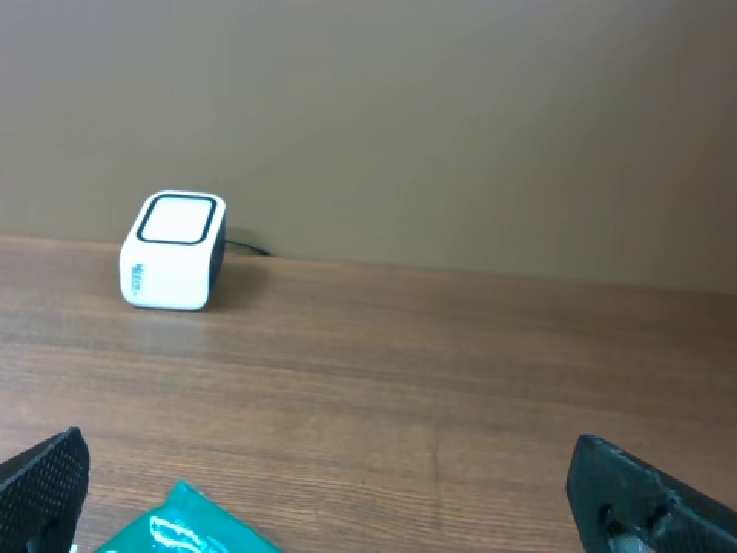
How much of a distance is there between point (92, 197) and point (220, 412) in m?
0.391

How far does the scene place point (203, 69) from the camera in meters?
0.540

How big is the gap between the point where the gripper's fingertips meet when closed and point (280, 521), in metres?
0.229

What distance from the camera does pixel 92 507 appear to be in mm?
281

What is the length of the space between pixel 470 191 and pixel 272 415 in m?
0.369

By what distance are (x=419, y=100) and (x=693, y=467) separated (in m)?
0.420

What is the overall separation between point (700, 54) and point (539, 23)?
17.4 cm

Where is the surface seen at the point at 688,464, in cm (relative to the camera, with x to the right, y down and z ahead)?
(23.0, 13.6, 37.7)

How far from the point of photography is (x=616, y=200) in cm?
61.5

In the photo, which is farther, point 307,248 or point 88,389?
point 307,248

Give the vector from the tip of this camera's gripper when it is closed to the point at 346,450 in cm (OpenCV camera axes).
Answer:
(-0.8, 8.7, 25.3)

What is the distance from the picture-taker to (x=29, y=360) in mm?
394

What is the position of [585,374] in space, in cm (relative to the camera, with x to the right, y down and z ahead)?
(19.7, 8.9, 47.0)

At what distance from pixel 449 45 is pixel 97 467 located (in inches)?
19.94

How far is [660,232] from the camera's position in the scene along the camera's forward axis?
63.5 cm

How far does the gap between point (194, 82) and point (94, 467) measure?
41.8 cm

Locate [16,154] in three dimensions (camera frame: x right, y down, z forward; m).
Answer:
(-0.434, -0.151, 0.575)

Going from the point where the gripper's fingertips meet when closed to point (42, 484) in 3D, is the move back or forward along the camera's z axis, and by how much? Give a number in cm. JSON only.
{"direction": "back", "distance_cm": 1.9}

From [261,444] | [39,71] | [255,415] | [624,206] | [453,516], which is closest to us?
[453,516]

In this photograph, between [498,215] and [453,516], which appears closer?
[453,516]

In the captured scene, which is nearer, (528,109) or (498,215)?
(528,109)

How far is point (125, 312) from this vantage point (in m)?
0.476

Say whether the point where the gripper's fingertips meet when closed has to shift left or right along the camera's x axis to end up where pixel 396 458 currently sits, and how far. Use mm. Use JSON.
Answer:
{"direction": "right", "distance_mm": 27}

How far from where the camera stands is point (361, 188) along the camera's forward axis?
60.4cm

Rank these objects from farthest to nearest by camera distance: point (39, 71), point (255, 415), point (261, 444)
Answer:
point (39, 71), point (255, 415), point (261, 444)

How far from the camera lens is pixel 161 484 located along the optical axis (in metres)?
0.302

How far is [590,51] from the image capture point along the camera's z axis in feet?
1.780
